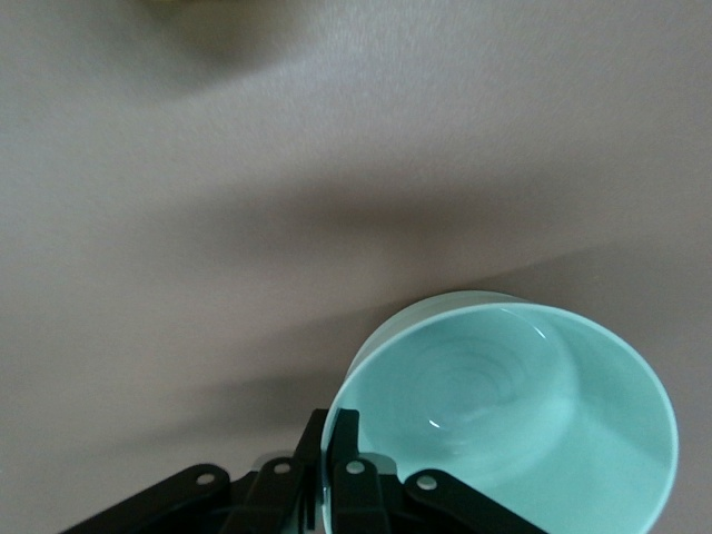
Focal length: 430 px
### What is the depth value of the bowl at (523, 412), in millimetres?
177 mm

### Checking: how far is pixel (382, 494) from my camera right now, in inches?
4 in

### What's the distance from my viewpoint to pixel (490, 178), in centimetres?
15 cm

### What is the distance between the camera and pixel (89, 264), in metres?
0.16 m

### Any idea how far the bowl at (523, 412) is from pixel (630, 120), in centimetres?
12 cm

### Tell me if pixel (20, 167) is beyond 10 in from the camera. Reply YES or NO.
NO

